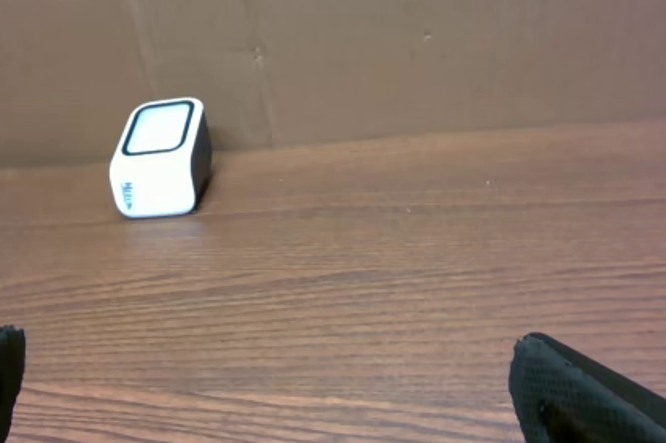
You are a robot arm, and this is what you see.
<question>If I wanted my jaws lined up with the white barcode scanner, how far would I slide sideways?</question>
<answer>10.9 cm to the left, more or less.</answer>
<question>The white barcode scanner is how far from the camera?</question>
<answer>The camera is 51.7 cm from the white barcode scanner.</answer>
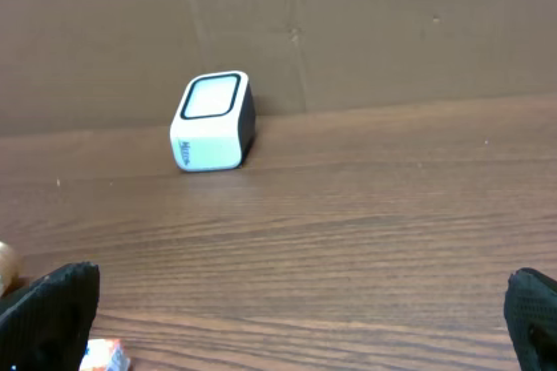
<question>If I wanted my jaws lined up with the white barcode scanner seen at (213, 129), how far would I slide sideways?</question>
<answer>10.9 cm to the left, more or less.</answer>
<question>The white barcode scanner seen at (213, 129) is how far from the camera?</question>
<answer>The camera is 51.8 cm from the white barcode scanner seen at (213, 129).</answer>
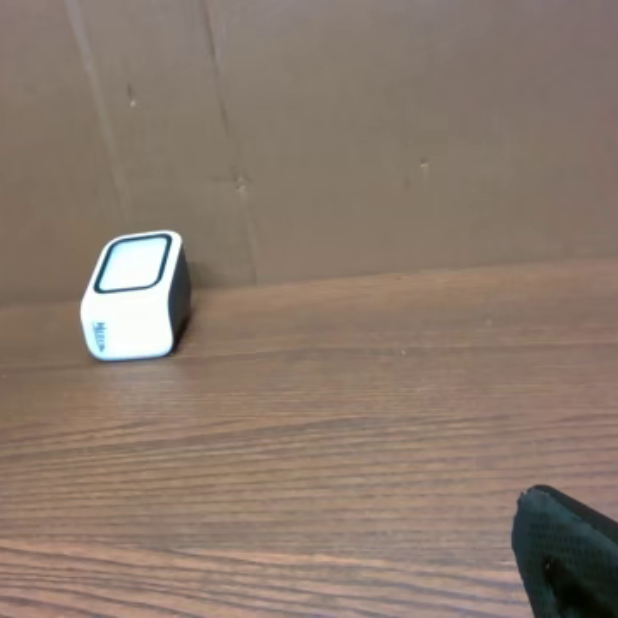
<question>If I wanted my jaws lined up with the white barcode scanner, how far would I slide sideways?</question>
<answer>10.9 cm to the left, more or less.</answer>
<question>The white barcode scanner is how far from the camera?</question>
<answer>The camera is 51.7 cm from the white barcode scanner.</answer>
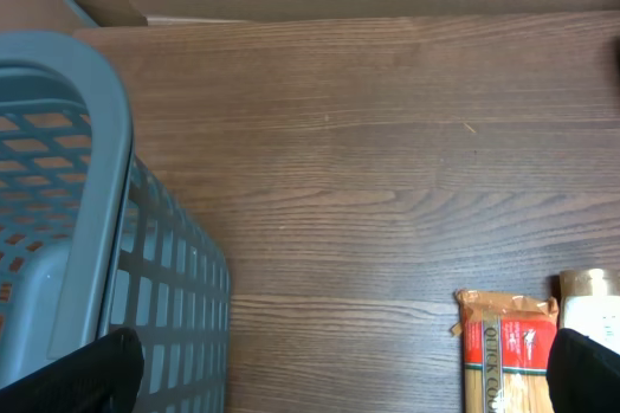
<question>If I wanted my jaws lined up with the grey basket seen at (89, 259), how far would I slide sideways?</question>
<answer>9.7 cm to the left, more or less.</answer>
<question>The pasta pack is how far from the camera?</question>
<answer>The camera is 35.3 cm from the pasta pack.</answer>
